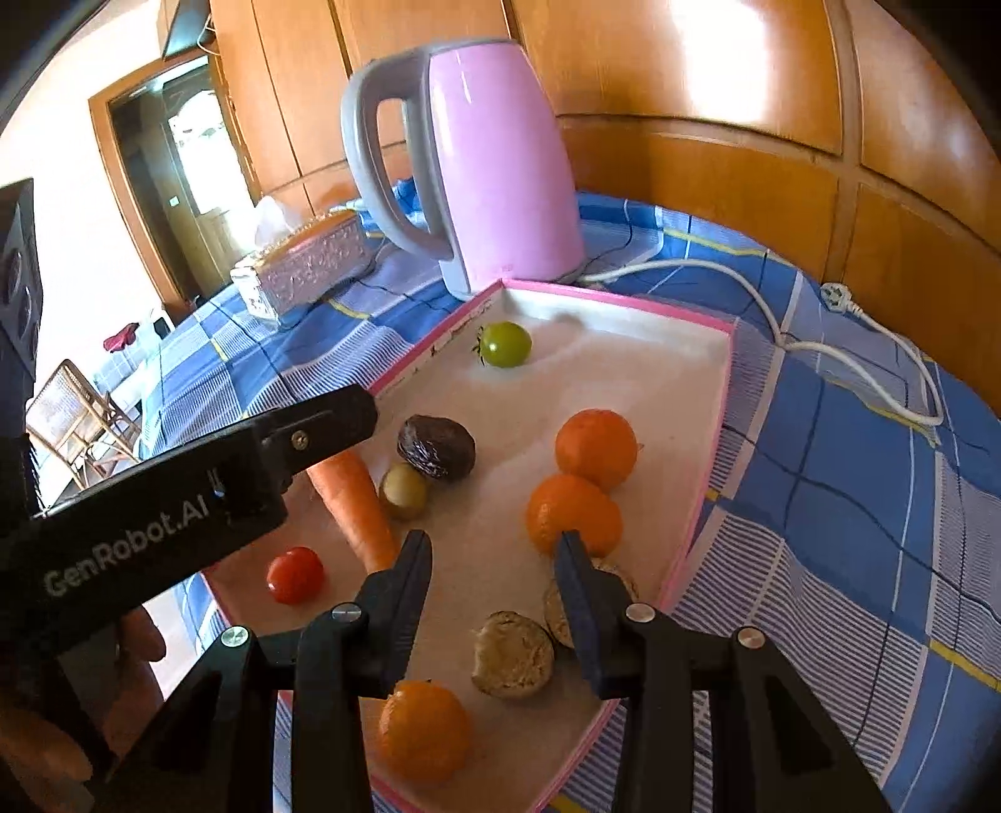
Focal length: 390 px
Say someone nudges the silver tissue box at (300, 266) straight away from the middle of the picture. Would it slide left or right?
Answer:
left
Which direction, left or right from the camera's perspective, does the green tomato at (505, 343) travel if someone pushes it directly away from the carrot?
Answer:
right
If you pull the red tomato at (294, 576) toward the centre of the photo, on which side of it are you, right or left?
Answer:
right
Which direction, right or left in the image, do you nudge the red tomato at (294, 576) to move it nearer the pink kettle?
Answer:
right
